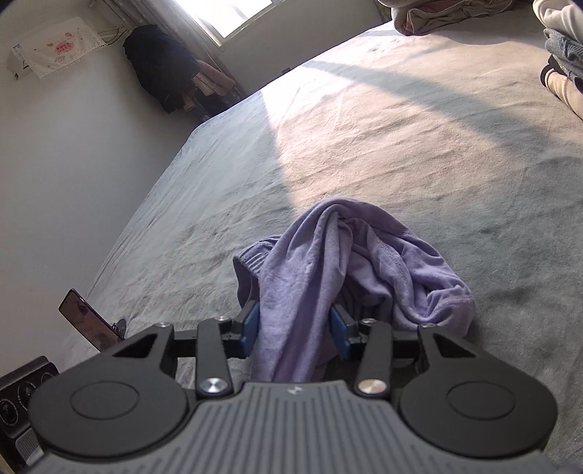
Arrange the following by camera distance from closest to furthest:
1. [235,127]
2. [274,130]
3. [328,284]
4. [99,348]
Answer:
1. [328,284]
2. [99,348]
3. [274,130]
4. [235,127]

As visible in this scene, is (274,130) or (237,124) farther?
(237,124)

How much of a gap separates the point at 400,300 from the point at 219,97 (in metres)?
2.729

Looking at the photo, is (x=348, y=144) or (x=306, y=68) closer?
(x=348, y=144)

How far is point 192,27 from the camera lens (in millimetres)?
1841

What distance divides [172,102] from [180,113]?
0.224 meters

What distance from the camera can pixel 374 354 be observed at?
7.1cm

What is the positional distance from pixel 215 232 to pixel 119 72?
255.2 centimetres

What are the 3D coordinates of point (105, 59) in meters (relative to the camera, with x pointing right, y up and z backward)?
(-1.766, 1.720, -1.642)

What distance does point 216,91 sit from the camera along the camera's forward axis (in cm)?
220.7

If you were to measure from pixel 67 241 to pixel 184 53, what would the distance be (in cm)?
183.5

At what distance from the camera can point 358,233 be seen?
18.2 centimetres

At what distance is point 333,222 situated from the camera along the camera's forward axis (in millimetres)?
175

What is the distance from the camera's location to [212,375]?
61 mm

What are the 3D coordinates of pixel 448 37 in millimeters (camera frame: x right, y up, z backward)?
(400, 527, -458)

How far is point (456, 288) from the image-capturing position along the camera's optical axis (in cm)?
14.0

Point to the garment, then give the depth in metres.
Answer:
(328, 255), 0.156 metres

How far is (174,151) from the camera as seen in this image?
2.252 m
